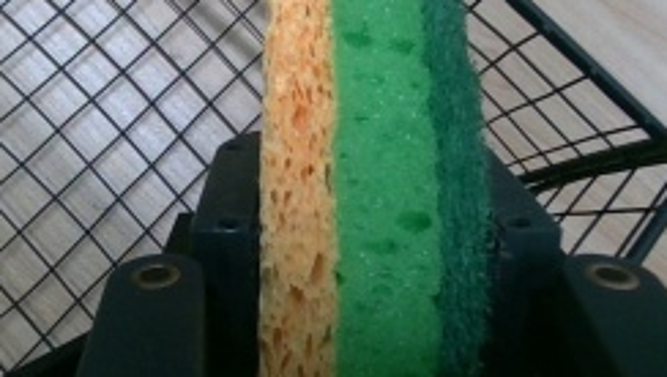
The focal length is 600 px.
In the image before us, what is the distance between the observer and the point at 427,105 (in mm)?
75

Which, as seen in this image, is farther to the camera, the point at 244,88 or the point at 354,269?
the point at 244,88

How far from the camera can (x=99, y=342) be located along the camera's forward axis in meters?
0.061

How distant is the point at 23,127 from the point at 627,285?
154 millimetres

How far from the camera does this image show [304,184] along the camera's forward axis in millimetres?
73

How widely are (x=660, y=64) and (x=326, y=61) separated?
174mm

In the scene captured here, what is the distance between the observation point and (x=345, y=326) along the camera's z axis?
70mm

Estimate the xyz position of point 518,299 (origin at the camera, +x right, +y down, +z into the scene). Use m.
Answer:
(0.024, 0.014, 0.080)

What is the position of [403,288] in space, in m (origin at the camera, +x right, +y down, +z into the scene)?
(0.008, 0.011, 0.070)

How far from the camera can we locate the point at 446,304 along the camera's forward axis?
0.071 metres

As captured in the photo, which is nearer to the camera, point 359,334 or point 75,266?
point 359,334

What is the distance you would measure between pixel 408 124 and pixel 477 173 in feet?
0.034

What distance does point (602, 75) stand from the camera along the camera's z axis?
11.4cm

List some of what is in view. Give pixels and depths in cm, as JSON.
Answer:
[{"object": "unmarked sponge", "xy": [375, 211], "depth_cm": 7.1}]

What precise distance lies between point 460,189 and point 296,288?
0.075 feet

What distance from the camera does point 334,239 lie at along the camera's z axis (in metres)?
0.071

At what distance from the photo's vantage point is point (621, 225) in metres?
0.194

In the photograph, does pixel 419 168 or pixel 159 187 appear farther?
pixel 159 187
